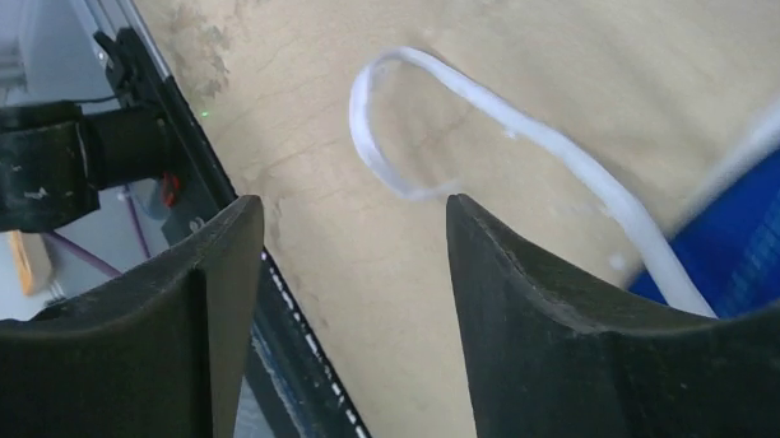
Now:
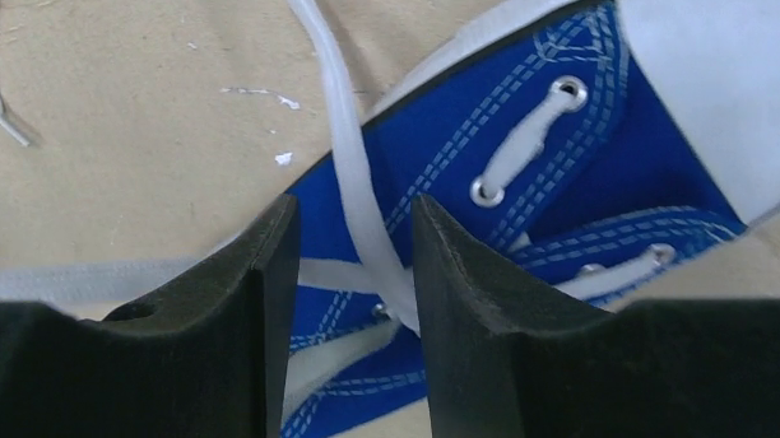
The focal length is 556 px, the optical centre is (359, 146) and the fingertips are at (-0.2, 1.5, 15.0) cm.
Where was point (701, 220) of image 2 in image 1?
out of view
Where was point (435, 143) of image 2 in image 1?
[750, 230]
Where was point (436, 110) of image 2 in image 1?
[746, 202]
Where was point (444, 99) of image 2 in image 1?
[752, 191]
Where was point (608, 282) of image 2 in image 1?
out of view
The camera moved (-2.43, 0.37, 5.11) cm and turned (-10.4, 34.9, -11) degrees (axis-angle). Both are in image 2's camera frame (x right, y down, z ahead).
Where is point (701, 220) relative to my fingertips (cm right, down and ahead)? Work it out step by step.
Same point in image 1: out of view, so can't triangulate
Depth ≈ 13.9 cm
Right of the camera ≈ 8.7 cm
Down from the camera ≈ 1.9 cm
From the fingertips = (right, down, depth) − fingertips = (8.7, 1.9, 13.9) − (-0.2, 1.5, 15.0) = (8.9, 0.4, -1.1) cm
If I closed now, would that point be between the fingertips? no
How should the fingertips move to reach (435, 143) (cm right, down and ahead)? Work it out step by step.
Same point in image 1: (750, 230)
Lens distortion: small
Without the rotation = (750, 230) rotated by (10.4, -34.9, 11) degrees = (351, 150)
Parallax in x = 351 − 435 = -84 px
Pixels from centre = 351 − 359 = -8 px
Depth = (focal length × move right − pixels from centre × move ahead) / parallax = (556 × (-2.43) − (-8) × 5.11) / (-84) = (-1351.08 − (-40.88)) / (-84) = -1310.2 / (-84) = 15.6 cm
Right of the camera = (x − centre x) × depth / focal length = (435 − 359) × 15.6 / 556 = 2.1 cm
Down from the camera = (y − centre y) × depth / focal length = (143 − 146) × 15.6 / 556 = -0.1 cm
From the fingertips = (right, down, depth) − fingertips = (2.1, -0.1, 15.6) − (-0.2, 1.5, 15.0) = (2.3, -1.6, 0.6) cm
If I closed now, would that point be between the fingertips? no
